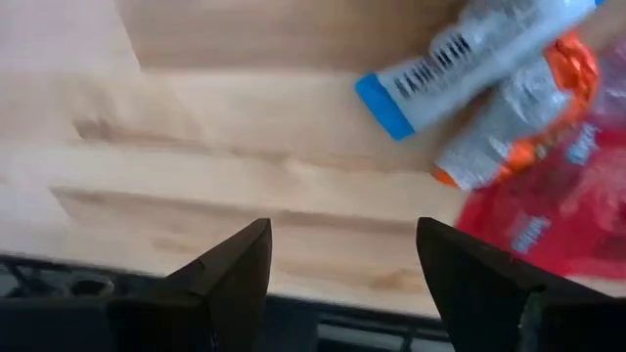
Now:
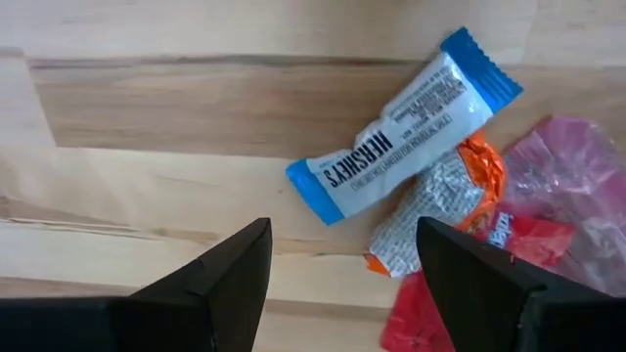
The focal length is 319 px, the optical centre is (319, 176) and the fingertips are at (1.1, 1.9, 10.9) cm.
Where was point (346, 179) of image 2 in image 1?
[419, 91]
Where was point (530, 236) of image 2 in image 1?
[620, 151]
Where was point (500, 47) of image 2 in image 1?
out of view
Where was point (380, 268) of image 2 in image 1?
[448, 180]
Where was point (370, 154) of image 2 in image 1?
[447, 62]
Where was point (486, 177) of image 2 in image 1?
[576, 82]
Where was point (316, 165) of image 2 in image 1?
[387, 78]
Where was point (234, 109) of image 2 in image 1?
[304, 23]
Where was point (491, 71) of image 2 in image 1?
out of view
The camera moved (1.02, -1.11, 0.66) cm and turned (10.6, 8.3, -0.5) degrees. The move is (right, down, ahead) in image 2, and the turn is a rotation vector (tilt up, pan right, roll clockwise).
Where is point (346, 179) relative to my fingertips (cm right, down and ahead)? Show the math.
Same point in image 1: (419, 91)
Lens distortion: small
Without the rotation = (419, 91) rotated by (-10.6, -8.3, 0.5) degrees = (368, 154)
Parallax in y = 154 - 179 = -25 px
Pixels from centre = 154 - 176 = -22 px
Depth = (focal length * move down - pixels from centre * move ahead) / parallax = (319 * (-1.11) - (-22) * 0.66) / (-25) = (-354.09 - (-14.52)) / (-25) = -339.57 / (-25) = 13.6 cm
Right of the camera = (x - centre x) * depth / focal length = (346 - 319) * 13.6 / 319 = 1.2 cm
Down from the camera = (y - centre y) * depth / focal length = (179 - 176) * 13.6 / 319 = 0.1 cm
From the fingertips = (right, down, depth) - fingertips = (1.2, 0.1, 13.6) - (1.1, 1.9, 10.9) = (0.1, -1.8, 2.7) cm
Would closing now pinch that exact spot? no
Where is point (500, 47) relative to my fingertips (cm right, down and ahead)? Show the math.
Same point in image 1: out of view, so can't triangulate
Depth by eye ≈ 11.6 cm
Right of the camera = (x - centre x) * depth / focal length = (500 - 319) * 11.6 / 319 = 6.6 cm
Down from the camera = (y - centre y) * depth / focal length = (47 - 176) * 11.6 / 319 = -4.7 cm
From the fingertips = (right, down, depth) - fingertips = (6.6, -4.7, 11.6) - (1.1, 1.9, 10.9) = (5.5, -6.6, 0.7) cm
Would closing now pinch that exact spot? no
